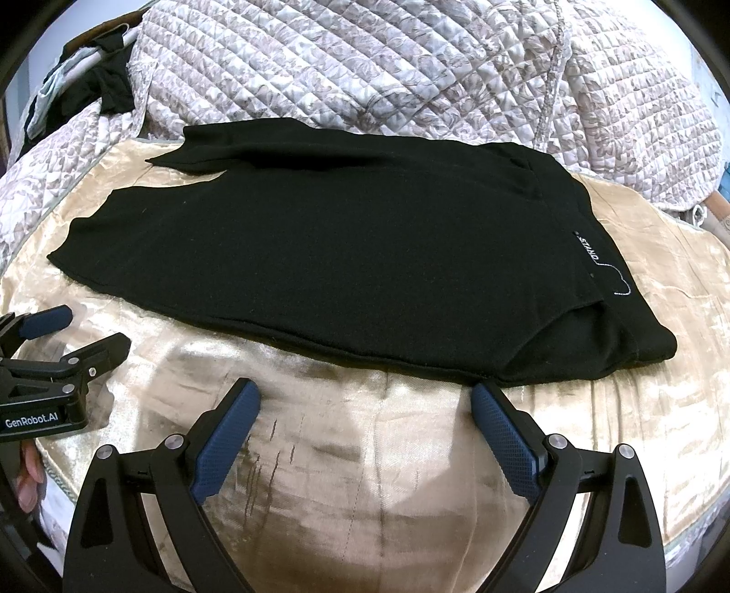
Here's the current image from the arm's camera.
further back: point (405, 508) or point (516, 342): Point (516, 342).
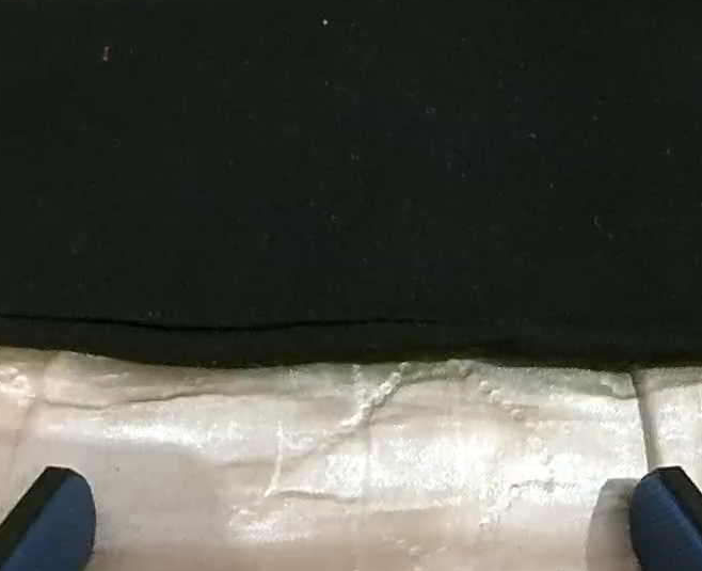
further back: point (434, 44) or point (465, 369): Point (434, 44).
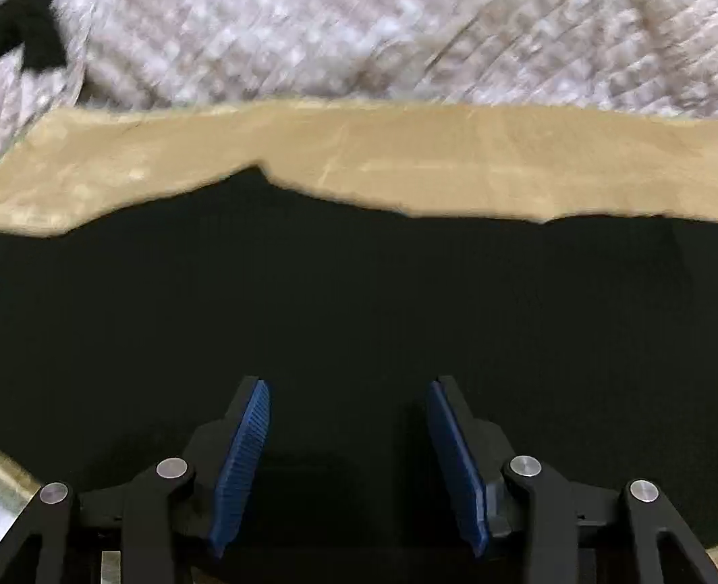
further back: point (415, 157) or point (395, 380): Point (415, 157).
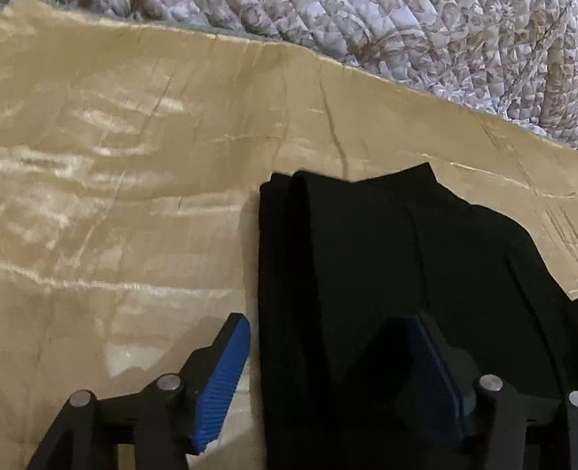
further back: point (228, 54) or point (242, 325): Point (228, 54).
